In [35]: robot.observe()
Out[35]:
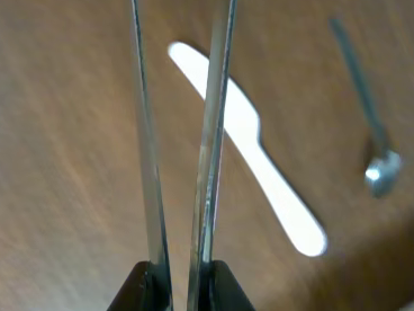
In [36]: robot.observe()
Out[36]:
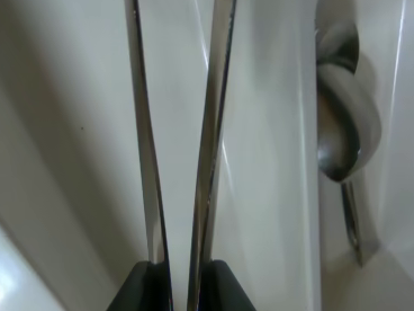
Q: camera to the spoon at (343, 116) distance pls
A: Roughly 180mm from the viewpoint.
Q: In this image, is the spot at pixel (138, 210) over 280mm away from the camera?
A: no
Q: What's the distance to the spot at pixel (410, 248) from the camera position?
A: The spot at pixel (410, 248) sits about 271mm away.
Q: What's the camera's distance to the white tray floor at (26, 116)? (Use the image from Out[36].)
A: That's 124mm.
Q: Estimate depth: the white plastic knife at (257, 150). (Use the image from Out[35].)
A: 252mm, roughly.
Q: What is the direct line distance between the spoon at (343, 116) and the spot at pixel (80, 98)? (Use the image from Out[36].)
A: 123mm
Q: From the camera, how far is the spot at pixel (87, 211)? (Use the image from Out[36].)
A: 153mm, roughly.
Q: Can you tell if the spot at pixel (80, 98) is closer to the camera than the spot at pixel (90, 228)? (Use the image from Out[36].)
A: yes
